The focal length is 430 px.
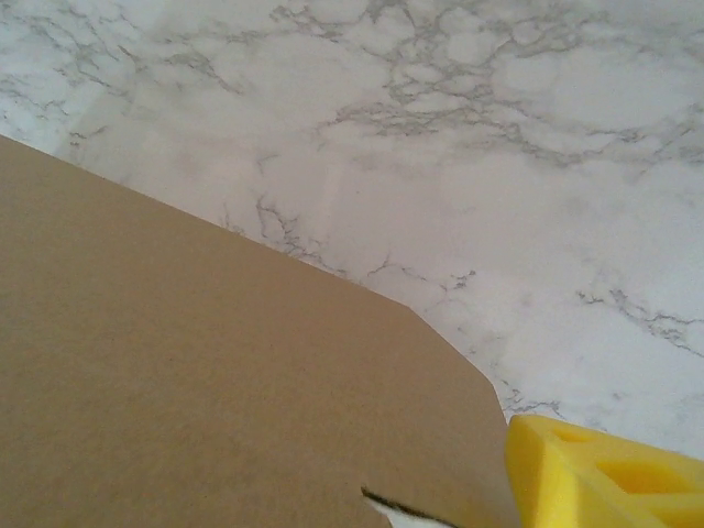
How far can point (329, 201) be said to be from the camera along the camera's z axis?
0.284 meters

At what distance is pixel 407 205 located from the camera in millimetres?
279

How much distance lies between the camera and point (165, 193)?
296 mm

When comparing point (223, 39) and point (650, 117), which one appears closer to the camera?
point (650, 117)

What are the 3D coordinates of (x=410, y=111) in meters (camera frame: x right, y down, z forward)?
(0.039, -0.103, 0.285)

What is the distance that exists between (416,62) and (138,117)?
19.7 cm

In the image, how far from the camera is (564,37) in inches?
10.99

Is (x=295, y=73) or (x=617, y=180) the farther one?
(x=295, y=73)

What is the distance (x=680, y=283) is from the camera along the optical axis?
258mm

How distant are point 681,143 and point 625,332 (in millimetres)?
123

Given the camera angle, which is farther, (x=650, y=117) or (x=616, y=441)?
(x=650, y=117)

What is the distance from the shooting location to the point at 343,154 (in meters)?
0.286

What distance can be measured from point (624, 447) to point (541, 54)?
27.7 cm

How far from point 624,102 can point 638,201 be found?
6.4 centimetres

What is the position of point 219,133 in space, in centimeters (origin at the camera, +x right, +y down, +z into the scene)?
(-9.1, -9.2, 29.6)

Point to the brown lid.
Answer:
(221, 375)

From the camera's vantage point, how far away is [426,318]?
0.270 meters

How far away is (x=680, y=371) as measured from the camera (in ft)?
0.830
